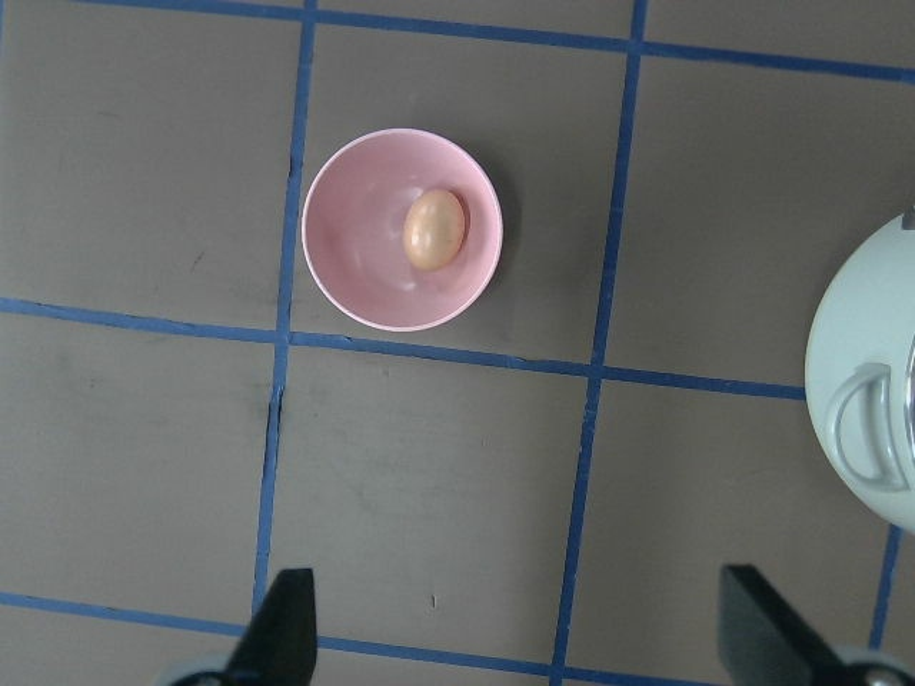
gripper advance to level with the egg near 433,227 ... 12 in.
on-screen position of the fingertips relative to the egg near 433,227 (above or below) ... Below.
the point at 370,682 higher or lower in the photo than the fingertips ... Lower.
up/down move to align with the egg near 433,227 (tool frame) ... 4 in up.
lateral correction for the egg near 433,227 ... Left.
